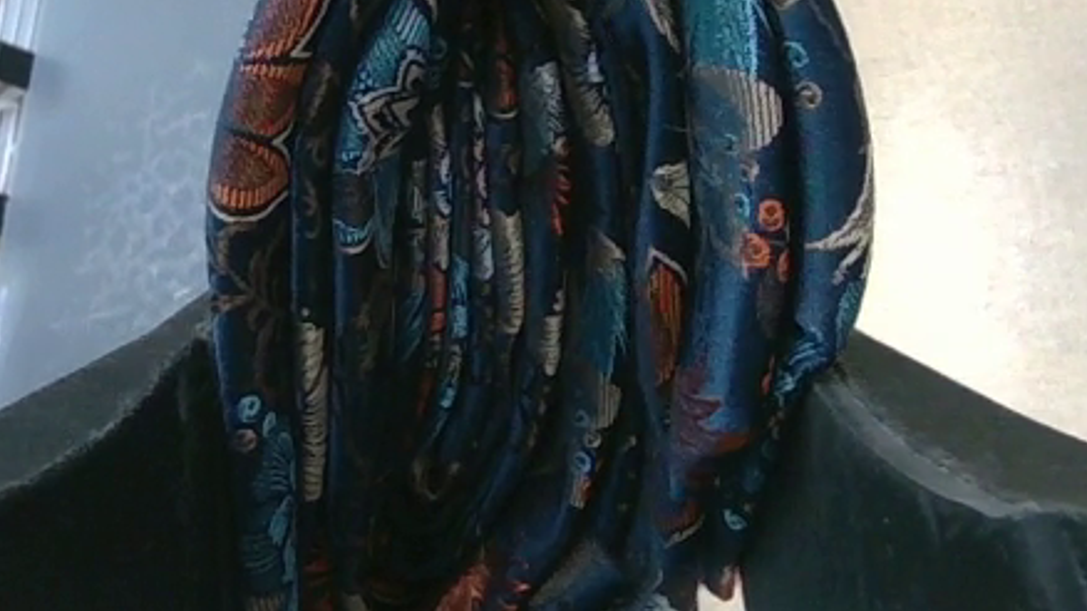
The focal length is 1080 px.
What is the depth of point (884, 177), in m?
0.317
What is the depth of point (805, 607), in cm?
9.2
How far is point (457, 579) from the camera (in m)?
0.126
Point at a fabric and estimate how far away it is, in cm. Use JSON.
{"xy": [539, 190], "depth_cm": 11.6}
